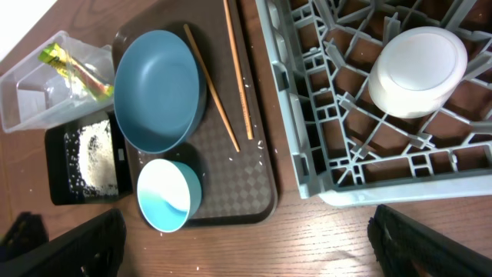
comparing the blue plate at x=159, y=81 and the white cup at x=419, y=68, the one that's actually smaller is the white cup.
toward the blue plate at x=159, y=81, the camera-relative depth direction for the white cup at x=419, y=68: farther
To bring the blue plate at x=159, y=81 to the horizontal middle of the image, push it to the right.
